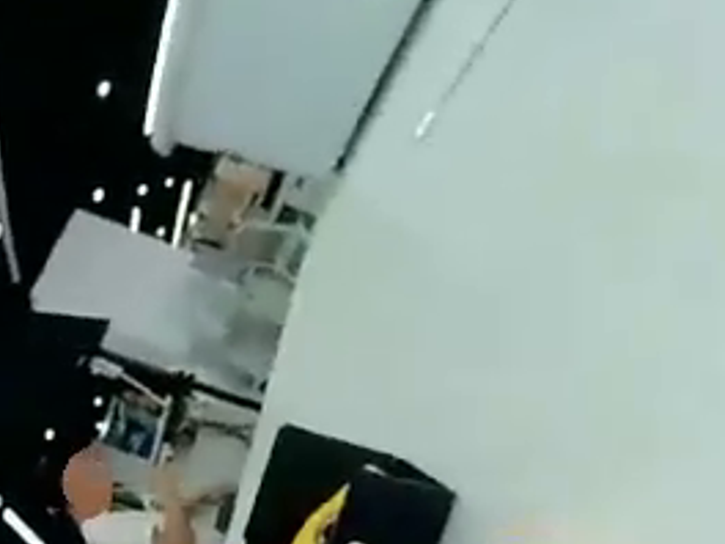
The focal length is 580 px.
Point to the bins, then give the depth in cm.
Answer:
(297, 6), 66.8 cm

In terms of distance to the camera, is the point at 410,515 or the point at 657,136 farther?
the point at 410,515

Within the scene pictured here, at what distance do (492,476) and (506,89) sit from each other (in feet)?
0.688

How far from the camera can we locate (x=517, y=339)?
0.197m

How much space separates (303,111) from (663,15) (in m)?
0.682

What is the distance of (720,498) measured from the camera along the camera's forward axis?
9.0cm

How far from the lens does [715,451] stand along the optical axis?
0.096 meters

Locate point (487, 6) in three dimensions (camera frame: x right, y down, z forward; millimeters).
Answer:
(95, -205, 406)

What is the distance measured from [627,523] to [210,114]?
803mm

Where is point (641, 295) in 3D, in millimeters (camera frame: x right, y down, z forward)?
(73, 6, 140)

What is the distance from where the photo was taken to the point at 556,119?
8.97 inches

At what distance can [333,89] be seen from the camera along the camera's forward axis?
0.774 meters

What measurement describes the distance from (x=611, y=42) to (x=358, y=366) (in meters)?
0.266

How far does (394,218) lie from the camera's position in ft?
1.467

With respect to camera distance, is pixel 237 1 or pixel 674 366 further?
pixel 237 1

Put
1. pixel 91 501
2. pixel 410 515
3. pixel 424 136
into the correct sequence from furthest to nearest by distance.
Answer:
pixel 91 501 → pixel 424 136 → pixel 410 515

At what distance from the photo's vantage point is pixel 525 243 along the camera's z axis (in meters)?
0.217

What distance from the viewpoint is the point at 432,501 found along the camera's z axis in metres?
0.187
